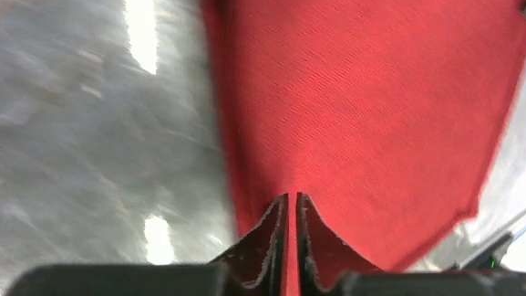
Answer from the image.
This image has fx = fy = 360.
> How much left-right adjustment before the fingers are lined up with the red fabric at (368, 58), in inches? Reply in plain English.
Lining my fingers up with the red fabric at (368, 58) takes a sideways move of 1.4 inches to the right.
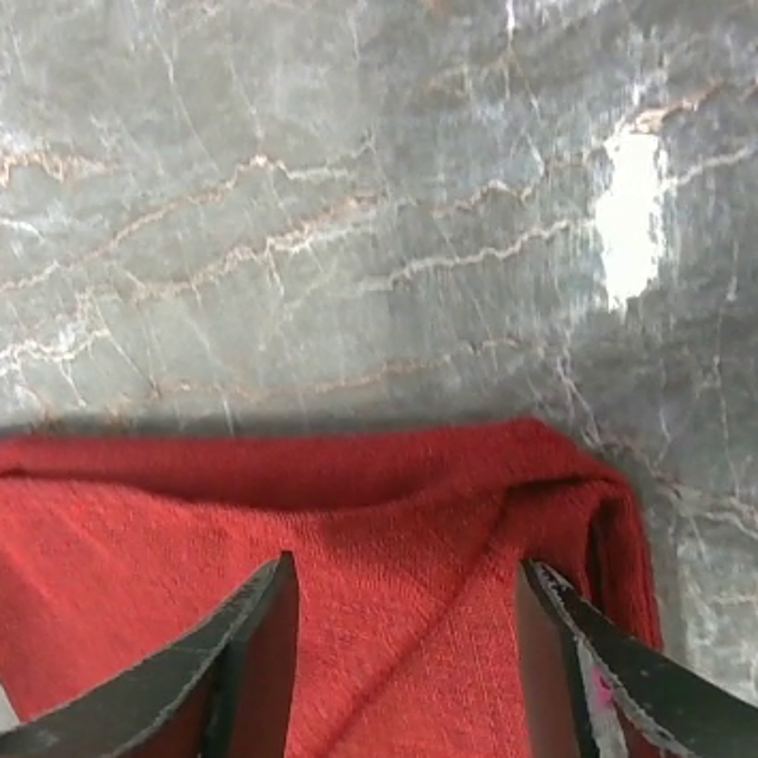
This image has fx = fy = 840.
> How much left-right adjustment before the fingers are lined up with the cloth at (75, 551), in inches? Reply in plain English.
Lining my fingers up with the cloth at (75, 551) takes a sideways move of 4.0 inches to the left.
